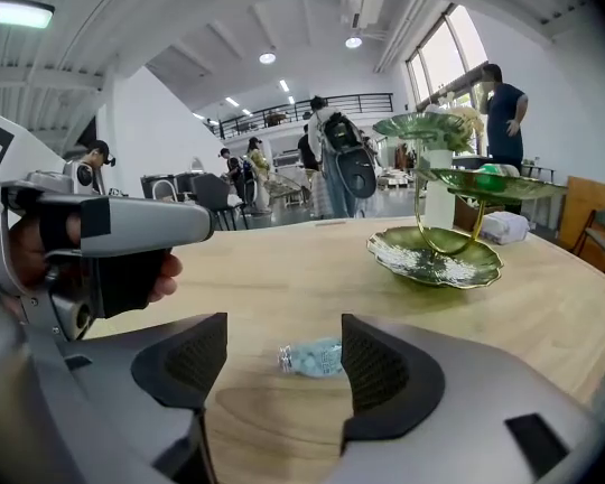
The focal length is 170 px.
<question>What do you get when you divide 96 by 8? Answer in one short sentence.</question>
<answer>Dividing 96 by 8 gives 12.</answer>
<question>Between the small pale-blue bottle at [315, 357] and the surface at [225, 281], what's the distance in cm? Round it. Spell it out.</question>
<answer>twenty-five centimetres</answer>
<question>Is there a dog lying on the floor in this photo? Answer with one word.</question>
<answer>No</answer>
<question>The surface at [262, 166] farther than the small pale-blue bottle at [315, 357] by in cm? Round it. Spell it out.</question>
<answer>two hundred sixty-eight centimetres</answer>
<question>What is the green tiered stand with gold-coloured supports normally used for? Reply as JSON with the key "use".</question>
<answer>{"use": "holding and displaying food or small items"}</answer>
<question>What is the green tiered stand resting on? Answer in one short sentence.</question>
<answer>The green tiered stand is resting on the wooden table.</answer>
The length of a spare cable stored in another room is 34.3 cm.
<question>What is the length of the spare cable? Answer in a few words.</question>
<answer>34.3 cm</answer>
